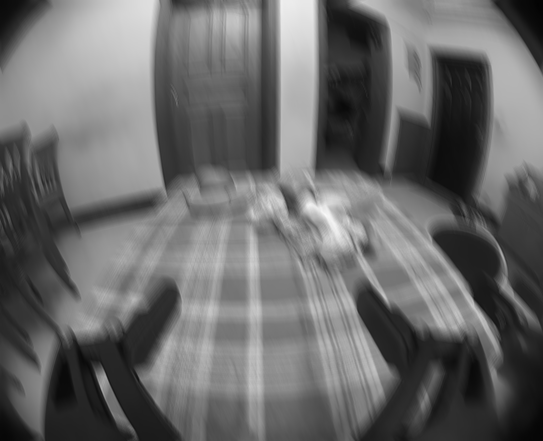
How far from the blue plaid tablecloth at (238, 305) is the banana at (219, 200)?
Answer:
21.9 centimetres
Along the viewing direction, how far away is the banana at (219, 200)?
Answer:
37.7 centimetres
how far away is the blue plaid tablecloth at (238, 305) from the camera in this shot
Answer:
21.3 centimetres
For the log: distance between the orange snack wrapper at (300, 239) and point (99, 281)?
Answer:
125.4 centimetres
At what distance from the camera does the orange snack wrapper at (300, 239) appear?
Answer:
28.3 centimetres
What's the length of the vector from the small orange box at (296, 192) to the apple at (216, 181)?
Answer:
16.0 centimetres
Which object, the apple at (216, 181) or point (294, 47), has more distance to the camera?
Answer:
Point (294, 47)
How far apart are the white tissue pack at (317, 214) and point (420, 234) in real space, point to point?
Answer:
22.1 centimetres
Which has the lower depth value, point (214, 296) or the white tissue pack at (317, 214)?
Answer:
Point (214, 296)
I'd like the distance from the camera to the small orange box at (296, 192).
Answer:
34.9 centimetres
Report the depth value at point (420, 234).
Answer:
31.9 centimetres
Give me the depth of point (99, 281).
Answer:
89.8 centimetres
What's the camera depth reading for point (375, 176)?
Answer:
222.8 centimetres
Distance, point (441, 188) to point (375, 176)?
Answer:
115.1 centimetres
